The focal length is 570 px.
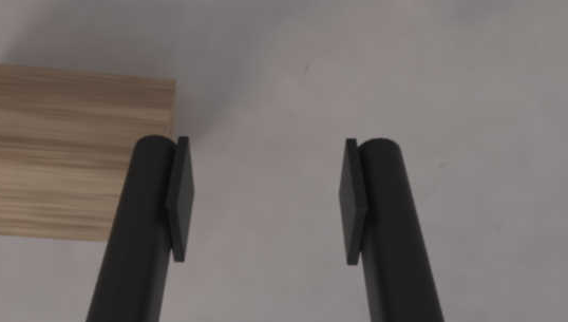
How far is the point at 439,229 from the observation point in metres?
0.197

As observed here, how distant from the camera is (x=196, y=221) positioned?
189 millimetres

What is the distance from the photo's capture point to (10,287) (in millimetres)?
208

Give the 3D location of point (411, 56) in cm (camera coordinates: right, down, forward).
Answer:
(3.3, -2.8, 15.1)

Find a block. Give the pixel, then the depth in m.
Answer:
(53,149), 0.124 m

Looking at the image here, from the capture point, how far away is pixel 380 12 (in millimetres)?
142

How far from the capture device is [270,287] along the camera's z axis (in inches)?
8.44

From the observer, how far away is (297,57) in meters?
0.149

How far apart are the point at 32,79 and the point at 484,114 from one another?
0.407 ft

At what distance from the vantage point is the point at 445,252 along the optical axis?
0.673 ft

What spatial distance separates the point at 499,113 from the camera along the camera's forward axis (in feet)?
0.541

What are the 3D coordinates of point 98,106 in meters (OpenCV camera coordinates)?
(-0.046, -0.014, 0.138)
